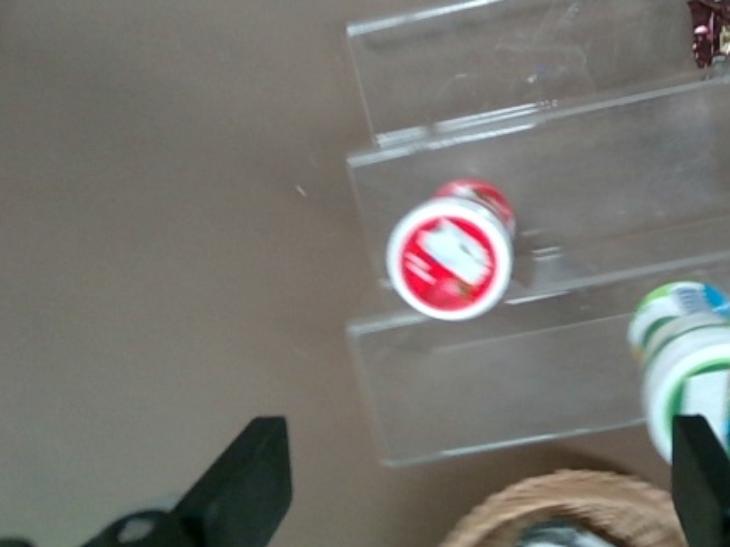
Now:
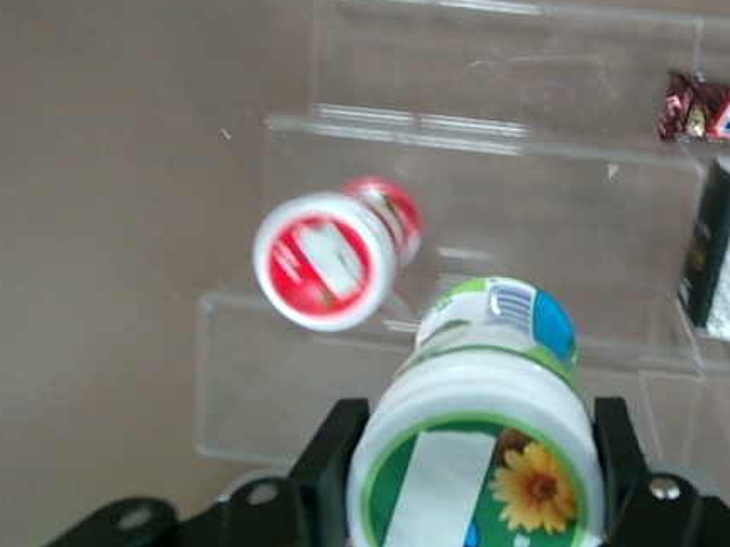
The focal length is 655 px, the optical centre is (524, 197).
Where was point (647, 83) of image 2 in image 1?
[669, 20]
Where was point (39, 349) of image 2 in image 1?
[200, 433]
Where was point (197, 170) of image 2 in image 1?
[288, 230]
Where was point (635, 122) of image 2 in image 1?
[668, 60]
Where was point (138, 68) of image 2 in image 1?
[209, 156]
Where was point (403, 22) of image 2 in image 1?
[431, 38]
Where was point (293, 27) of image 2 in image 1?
[334, 75]
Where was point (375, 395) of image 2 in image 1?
[524, 367]
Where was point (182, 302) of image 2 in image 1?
[310, 352]
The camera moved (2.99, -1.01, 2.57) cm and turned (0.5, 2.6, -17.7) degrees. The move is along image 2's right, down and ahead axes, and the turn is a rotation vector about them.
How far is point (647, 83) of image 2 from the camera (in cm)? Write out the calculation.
Match in image 1: (669, 20)
Lens distortion: small
With the camera's turn undone = (669, 20) rotated by (-0.5, -2.6, 17.7) degrees = (684, 75)
Shift in x = 684 - 647 = 37 px
Pixels from centre = 684 - 524 = 160 px
Depth = (focal length × move right - pixels from centre × move ahead) / shift = (655 × 2.99 - 160 × 2.57) / 37 = (1958.45 - 411.2) / 37 = 1547.25 / 37 = 41.8 cm
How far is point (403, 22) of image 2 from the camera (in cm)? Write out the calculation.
Match in image 1: (431, 38)
Lens distortion: small
With the camera's turn undone = (431, 38) rotated by (-0.5, -2.6, 17.7) degrees = (453, 18)
Shift in x = 453 - 403 = 50 px
Pixels from centre = 453 - 524 = -71 px
Depth = (focal length × move right - pixels from centre × move ahead) / shift = (655 × 2.99 - (-71) × 2.57) / 50 = (1958.45 - (-182.47)) / 50 = 2140.92 / 50 = 42.8 cm
